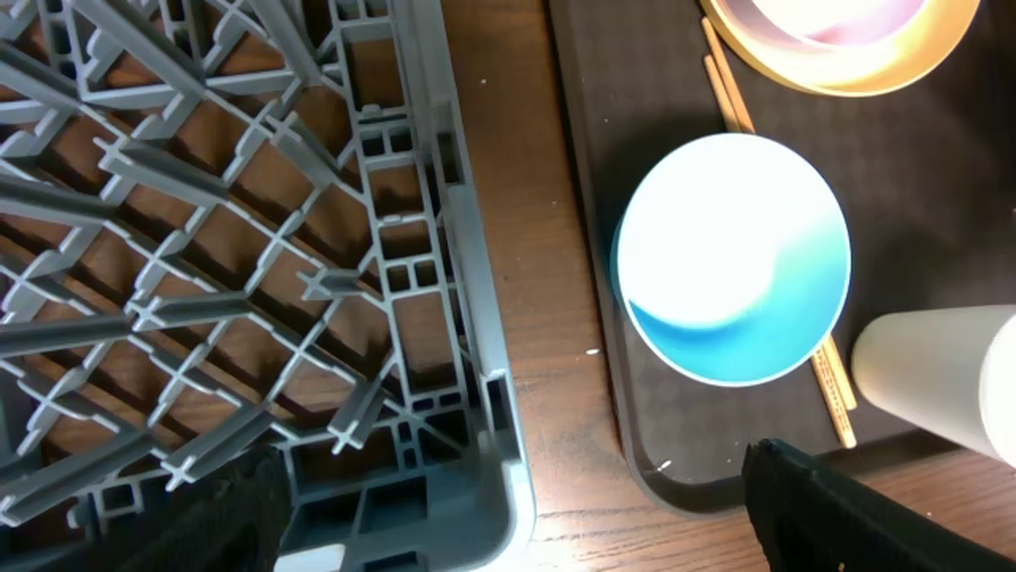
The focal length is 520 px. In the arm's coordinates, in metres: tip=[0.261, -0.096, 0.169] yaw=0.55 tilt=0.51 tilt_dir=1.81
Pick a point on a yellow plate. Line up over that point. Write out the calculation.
Yellow plate: at (869, 70)
Where the gripper would land: (453, 364)
Error right in the picture ≈ 0.236 m
Error up in the picture ≈ 0.167 m
Picture right, in the arm's axes = (cos(yaw), sin(yaw)) = (cos(0.55), sin(0.55)) = (0.853, 0.523)
Picture up, in the arm's axes = (-sin(yaw), cos(yaw)) = (-0.523, 0.853)
Move = error right × picture right + error up × picture up = 0.236 × (0.853, 0.523) + 0.167 × (-0.523, 0.853) = (0.114, 0.266) m
Goal = tip + move = (0.261, -0.096) + (0.114, 0.266) = (0.375, 0.170) m
Length of the move = √(0.114² + 0.266²) = 0.289 m
Lined up before moving (within 0.02 m)? 0.289 ≥ 0.02, so no
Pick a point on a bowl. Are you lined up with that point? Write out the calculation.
Bowl: at (732, 243)
Where the gripper would land: (453, 364)
Error right in the picture ≈ 0.155 m
Error up in the picture ≈ 0.065 m
Picture right, in the arm's axes = (cos(yaw), sin(yaw)) = (cos(0.55), sin(0.55)) = (0.853, 0.523)
Picture up, in the arm's axes = (-sin(yaw), cos(yaw)) = (-0.523, 0.853)
Move = error right × picture right + error up × picture up = 0.155 × (0.853, 0.523) + 0.065 × (-0.523, 0.853) = (0.098, 0.137) m
Goal = tip + move = (0.261, -0.096) + (0.098, 0.137) = (0.359, 0.041) m
Length of the move = √(0.098² + 0.137²) = 0.168 m
Lined up (within 0.02 m)? 0.168 ≥ 0.02, so no
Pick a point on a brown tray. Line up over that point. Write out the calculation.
Brown tray: at (908, 150)
Where the gripper would land: (453, 364)
Error right in the picture ≈ 0.274 m
Error up in the picture ≈ 0.127 m
Picture right, in the arm's axes = (cos(yaw), sin(yaw)) = (cos(0.55), sin(0.55)) = (0.853, 0.523)
Picture up, in the arm's axes = (-sin(yaw), cos(yaw)) = (-0.523, 0.853)
Move = error right × picture right + error up × picture up = 0.274 × (0.853, 0.523) + 0.127 × (-0.523, 0.853) = (0.167, 0.252) m
Goal = tip + move = (0.261, -0.096) + (0.167, 0.252) = (0.428, 0.156) m
Length of the move = √(0.167² + 0.252²) = 0.302 m
Lined up before moving (within 0.02 m)? 0.302 ≥ 0.02, so no
